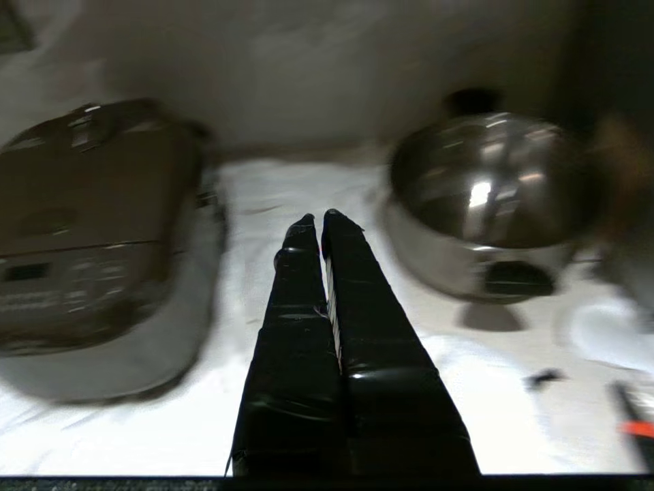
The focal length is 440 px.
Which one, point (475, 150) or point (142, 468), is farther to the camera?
point (475, 150)

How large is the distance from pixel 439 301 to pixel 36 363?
448 millimetres

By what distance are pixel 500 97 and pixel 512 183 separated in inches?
6.06

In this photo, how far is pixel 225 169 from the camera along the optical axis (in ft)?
2.343

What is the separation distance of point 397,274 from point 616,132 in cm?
30.6

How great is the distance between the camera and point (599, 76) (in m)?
0.579

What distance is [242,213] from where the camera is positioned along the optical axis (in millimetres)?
655

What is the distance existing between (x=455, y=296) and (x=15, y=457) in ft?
1.776

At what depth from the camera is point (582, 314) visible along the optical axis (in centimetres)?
54.8

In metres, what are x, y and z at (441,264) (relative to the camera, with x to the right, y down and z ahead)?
(0.130, 0.022, 0.524)

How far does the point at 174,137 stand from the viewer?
48.8 centimetres

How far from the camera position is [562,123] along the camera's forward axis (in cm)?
67.5

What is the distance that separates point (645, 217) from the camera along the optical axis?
1.676 feet

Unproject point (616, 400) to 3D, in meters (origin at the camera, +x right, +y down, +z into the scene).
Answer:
(0.298, 0.161, 0.480)

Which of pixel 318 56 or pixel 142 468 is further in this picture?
pixel 318 56

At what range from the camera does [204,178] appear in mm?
517
